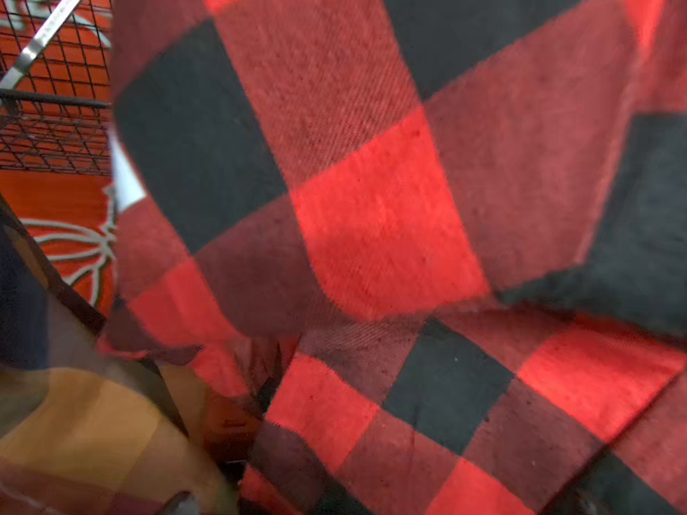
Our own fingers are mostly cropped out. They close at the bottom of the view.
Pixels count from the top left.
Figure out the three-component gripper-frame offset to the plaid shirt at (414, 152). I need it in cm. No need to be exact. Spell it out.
One centimetre right, then eight centimetres up, then two centimetres forward.
